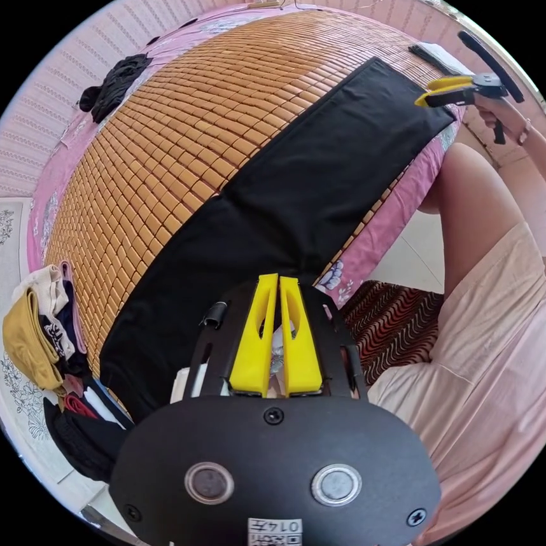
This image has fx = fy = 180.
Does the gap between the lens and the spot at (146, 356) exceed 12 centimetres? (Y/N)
Y
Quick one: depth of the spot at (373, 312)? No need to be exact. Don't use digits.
forty-seven centimetres
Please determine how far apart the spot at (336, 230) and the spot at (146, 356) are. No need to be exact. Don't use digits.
thirty-nine centimetres
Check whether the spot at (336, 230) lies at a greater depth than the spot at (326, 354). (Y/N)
Y
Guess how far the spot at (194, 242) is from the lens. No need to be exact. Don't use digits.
twenty-four centimetres
